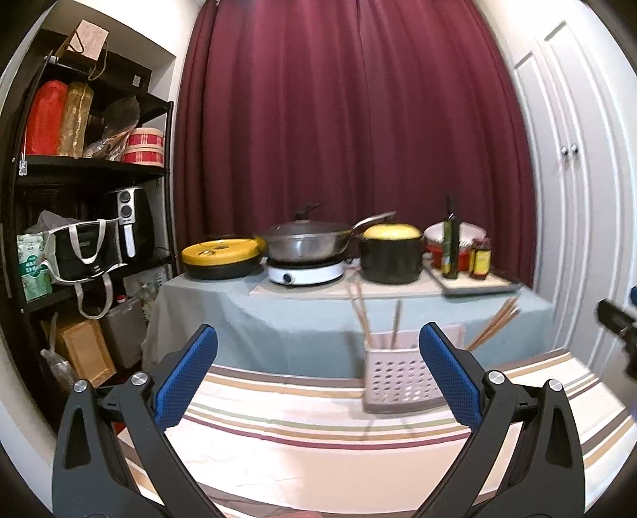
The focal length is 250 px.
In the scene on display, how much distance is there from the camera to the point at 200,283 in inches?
28.76

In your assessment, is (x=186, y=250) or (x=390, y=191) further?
(x=390, y=191)

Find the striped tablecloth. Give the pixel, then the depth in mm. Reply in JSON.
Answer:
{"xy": [318, 434], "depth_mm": 339}

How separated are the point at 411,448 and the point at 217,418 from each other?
0.35 m

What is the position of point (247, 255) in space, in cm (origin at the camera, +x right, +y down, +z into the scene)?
(-23.4, -0.8, 78.6)

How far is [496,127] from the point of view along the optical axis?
766 millimetres

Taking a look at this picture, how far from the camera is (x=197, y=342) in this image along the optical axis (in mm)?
93

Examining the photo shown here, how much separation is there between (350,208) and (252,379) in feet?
2.88

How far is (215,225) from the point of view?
1151mm

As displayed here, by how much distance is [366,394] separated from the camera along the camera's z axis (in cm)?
38.3

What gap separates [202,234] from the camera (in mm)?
1155

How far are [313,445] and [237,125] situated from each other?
4.252ft

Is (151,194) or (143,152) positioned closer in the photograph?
(143,152)

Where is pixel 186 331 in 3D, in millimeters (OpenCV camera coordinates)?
(-425, 236, 677)

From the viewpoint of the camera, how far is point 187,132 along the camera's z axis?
1011 millimetres

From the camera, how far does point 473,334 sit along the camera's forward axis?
53.8cm

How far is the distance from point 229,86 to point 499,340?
1584mm
